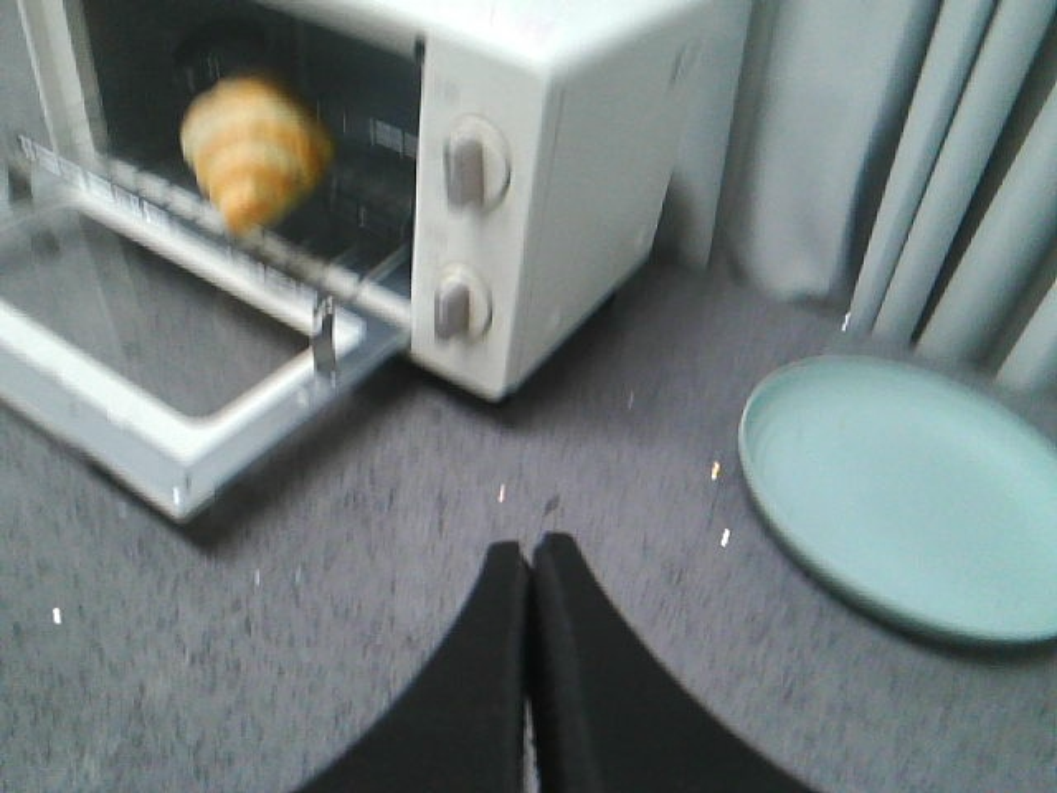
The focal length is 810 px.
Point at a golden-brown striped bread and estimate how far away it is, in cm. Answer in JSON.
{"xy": [258, 152], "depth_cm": 44.7}
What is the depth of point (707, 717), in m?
0.071
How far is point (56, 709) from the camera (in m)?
0.315
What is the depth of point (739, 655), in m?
0.378
